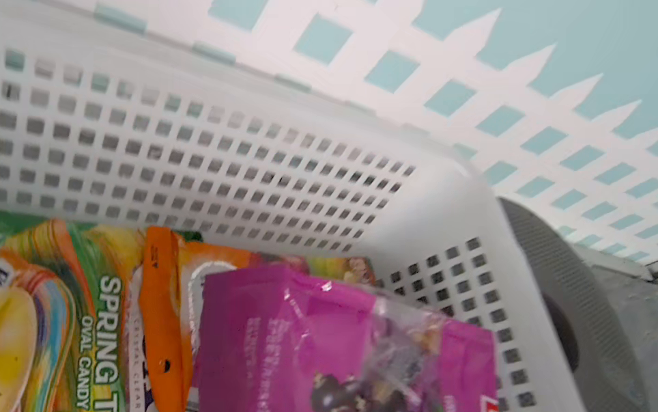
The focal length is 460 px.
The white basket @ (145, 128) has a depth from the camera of 20.6 centimetres.
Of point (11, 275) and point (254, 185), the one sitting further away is point (254, 185).
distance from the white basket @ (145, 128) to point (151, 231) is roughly 5.5 centimetres
